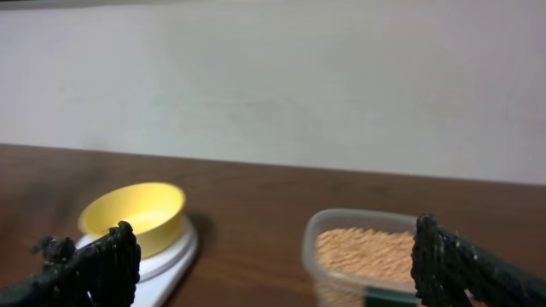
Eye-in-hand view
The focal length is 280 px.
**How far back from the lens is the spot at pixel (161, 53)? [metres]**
0.599 metres

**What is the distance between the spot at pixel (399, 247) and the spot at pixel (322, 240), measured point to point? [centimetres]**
8.5 centimetres

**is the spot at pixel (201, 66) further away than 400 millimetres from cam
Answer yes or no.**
yes

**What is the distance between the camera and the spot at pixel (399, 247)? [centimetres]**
31.0 centimetres

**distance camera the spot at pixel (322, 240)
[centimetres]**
32.7 centimetres

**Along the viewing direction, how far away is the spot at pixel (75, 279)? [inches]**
2.7 inches

